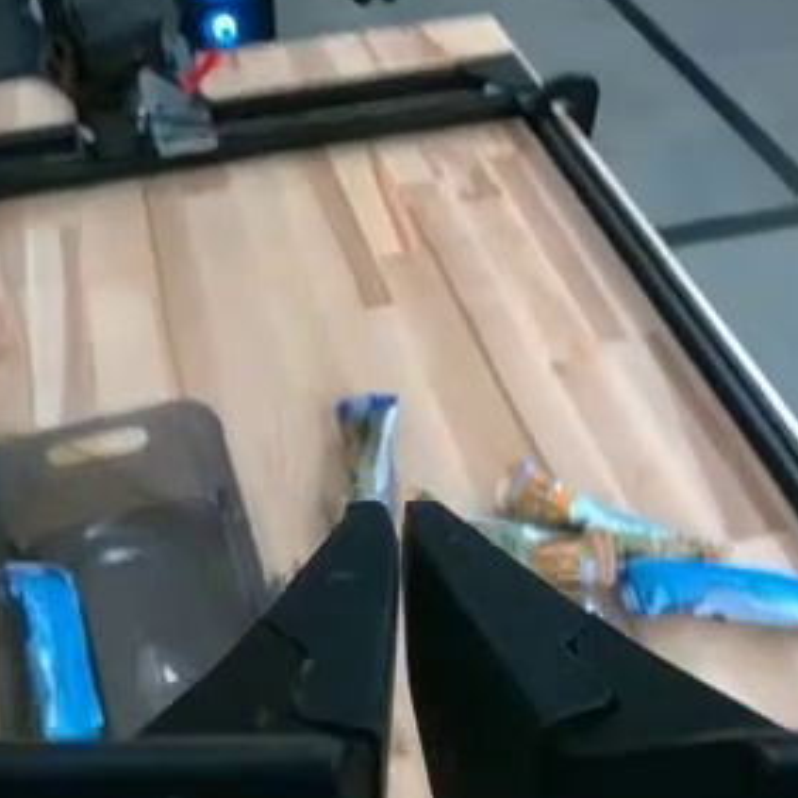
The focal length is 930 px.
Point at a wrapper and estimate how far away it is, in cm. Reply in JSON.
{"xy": [58, 649], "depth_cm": 47.3}
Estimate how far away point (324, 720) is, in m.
0.06
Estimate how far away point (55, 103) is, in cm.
85.1
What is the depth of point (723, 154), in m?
2.21
